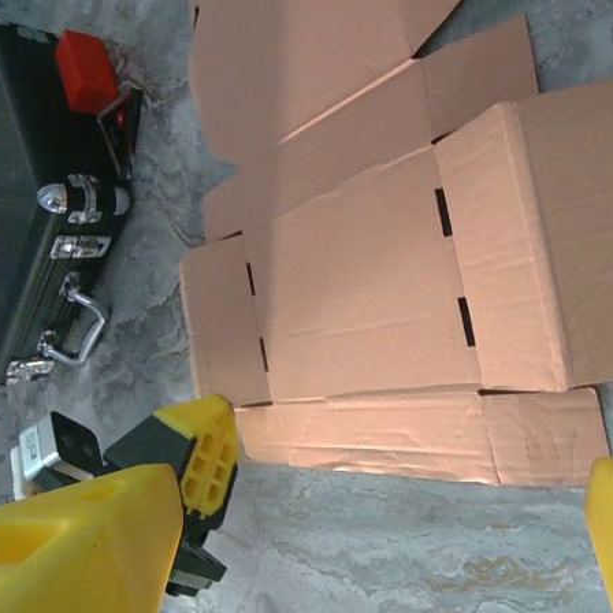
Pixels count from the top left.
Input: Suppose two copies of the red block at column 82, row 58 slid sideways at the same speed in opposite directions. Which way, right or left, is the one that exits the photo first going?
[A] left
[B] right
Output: A
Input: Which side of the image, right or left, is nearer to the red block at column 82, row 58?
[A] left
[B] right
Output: A
